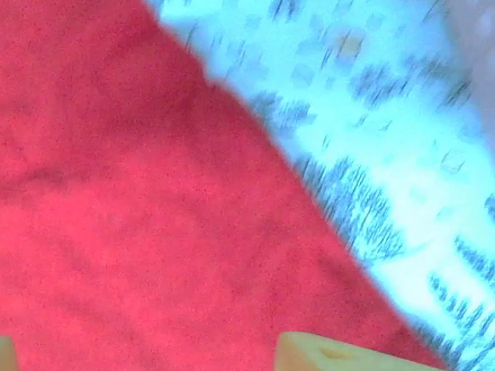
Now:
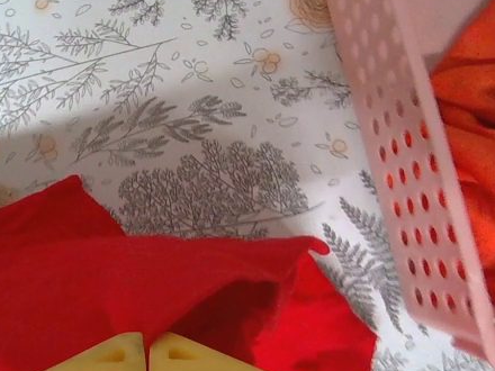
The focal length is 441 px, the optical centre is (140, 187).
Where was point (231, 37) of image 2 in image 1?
[293, 12]
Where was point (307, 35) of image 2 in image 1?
[403, 4]
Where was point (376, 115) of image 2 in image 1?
out of view
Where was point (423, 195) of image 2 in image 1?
out of view
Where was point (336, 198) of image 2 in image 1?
[449, 237]
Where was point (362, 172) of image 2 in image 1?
[489, 200]
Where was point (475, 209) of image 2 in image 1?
out of view
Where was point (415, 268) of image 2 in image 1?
out of view
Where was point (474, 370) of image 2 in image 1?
out of view
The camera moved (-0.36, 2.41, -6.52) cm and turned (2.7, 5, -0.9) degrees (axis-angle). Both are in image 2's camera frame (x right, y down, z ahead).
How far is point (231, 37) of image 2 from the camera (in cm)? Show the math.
Match in image 1: (293, 12)
Lens distortion: small
Without the rotation = (293, 12) rotated by (-2.7, -5, 0.9) degrees = (251, 42)
Parallax in x = 251 - 231 = 20 px
Pixels from centre = 251 - 140 = 111 px
Depth = (focal length · move right - pixels from centre · move ahead) / parallax = (441 · (-0.36) - 111 · (-6.52)) / 20 = (-158.76 - (-723.72)) / 20 = 564.96 / 20 = 28.2 cm
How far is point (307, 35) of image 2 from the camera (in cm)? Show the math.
Match in image 1: (403, 4)
Lens distortion: small
Without the rotation = (403, 4) rotated by (-2.7, -5, 0.9) degrees = (352, 39)
Parallax in x = 352 - 307 = 45 px
Pixels from centre = 352 - 140 = 212 px
Depth = (focal length · move right - pixels from centre · move ahead) / parallax = (441 · (-0.36) - 212 · (-6.52)) / 45 = (-158.76 - (-1382.24)) / 45 = 1223.48 / 45 = 27.2 cm
